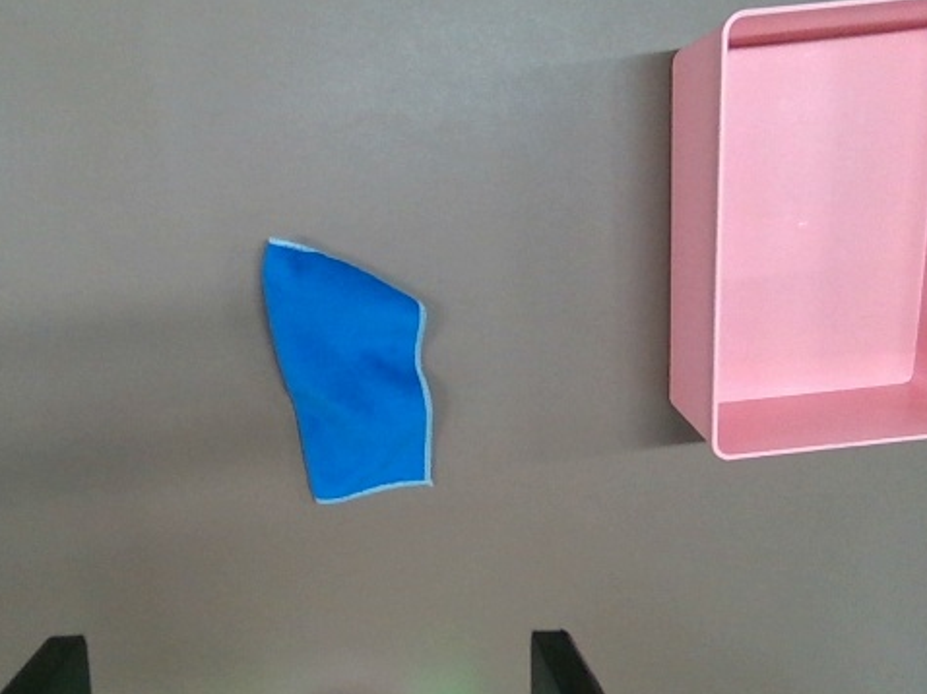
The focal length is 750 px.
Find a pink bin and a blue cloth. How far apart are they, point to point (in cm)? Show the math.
Pink bin: pixel (827, 117), depth ~ 60.1 cm
Blue cloth: pixel (348, 330), depth ~ 62.4 cm
Offset in the image plane ~ 42.4 cm
Depth offset = 62.4 - 60.1 = 2.3 cm
Straight-line distance = sqrt(offset in the image plane**2 + depth offset**2) = sqrt(42.4**2 + 2.3**2) = 42.5 cm
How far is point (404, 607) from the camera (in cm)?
71.5
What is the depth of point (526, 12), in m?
0.578
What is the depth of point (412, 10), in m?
0.577
